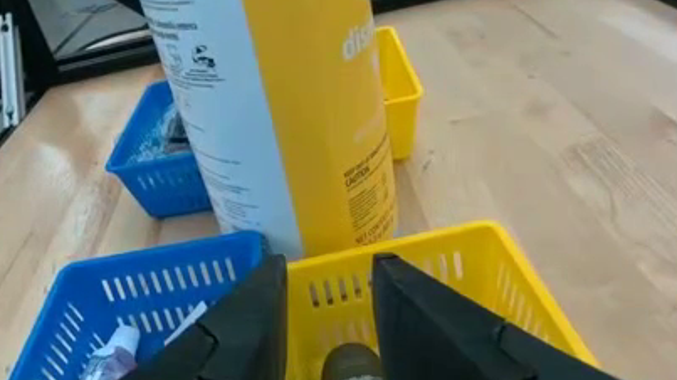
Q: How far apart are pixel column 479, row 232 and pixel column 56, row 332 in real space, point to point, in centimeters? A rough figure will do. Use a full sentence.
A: Going straight from pixel column 479, row 232 to pixel column 56, row 332 covers 21 centimeters.
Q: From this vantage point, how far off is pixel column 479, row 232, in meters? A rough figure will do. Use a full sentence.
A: From the viewpoint of this photo, pixel column 479, row 232 is 0.26 meters away.
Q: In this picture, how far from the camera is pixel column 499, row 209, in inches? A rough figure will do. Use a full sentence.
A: Pixel column 499, row 209 is at a depth of 14 inches.
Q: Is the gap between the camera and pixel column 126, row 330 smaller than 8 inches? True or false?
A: false
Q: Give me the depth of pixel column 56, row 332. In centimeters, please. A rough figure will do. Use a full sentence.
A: Along the camera's viewing axis, pixel column 56, row 332 is 25 centimeters out.
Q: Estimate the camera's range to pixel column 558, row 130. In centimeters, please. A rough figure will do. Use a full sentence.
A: The estimated depth of pixel column 558, row 130 from the camera is 42 centimeters.
